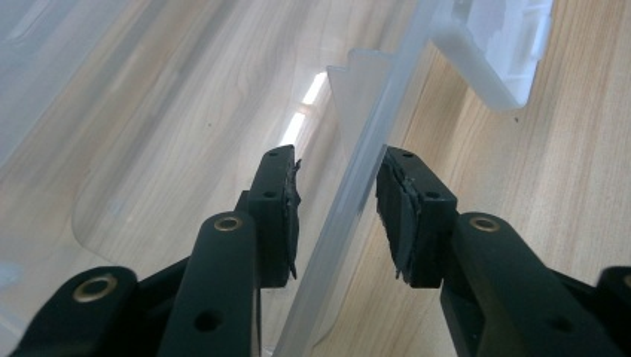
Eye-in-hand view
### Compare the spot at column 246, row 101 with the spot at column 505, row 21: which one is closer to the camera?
spot at column 505, row 21

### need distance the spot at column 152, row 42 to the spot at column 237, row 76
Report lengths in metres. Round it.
0.08

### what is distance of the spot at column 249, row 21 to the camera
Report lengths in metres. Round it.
0.23

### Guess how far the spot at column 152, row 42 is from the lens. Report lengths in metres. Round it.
0.24

